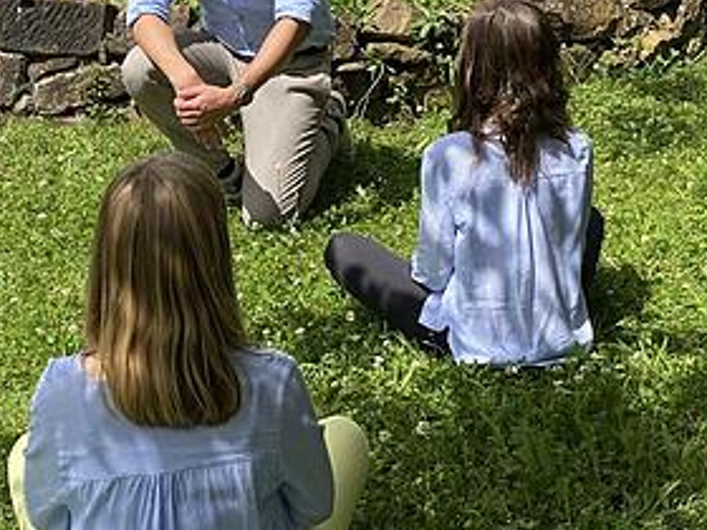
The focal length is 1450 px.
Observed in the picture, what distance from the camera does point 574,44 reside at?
689cm

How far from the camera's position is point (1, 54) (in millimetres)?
6630

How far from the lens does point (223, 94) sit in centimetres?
509

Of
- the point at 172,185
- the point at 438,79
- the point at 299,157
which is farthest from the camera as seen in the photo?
the point at 438,79

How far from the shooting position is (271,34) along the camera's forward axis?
5.16 metres

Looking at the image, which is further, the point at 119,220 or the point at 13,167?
the point at 13,167

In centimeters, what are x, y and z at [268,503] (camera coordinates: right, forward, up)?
(-17, 284, -47)

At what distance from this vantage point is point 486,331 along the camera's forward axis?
4147mm

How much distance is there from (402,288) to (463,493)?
868 mm

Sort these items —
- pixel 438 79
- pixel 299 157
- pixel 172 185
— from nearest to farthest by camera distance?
pixel 172 185 → pixel 299 157 → pixel 438 79

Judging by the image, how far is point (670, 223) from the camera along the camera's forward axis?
206 inches

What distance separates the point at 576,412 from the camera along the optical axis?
391 centimetres

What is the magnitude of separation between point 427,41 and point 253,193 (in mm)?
1488

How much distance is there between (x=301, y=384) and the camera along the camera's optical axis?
2837 mm

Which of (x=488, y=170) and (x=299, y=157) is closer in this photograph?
(x=488, y=170)

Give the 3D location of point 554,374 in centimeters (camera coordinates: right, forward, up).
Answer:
(55, 412, -31)

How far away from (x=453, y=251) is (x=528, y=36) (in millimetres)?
629

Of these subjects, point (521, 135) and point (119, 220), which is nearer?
point (119, 220)

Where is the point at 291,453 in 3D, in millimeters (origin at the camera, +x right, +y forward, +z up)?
(-121, 2806, -364)

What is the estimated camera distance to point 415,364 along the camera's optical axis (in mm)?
4265

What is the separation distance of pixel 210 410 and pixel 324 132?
9.29 ft

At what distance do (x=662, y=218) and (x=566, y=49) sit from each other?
5.95 ft

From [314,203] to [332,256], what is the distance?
1.05m
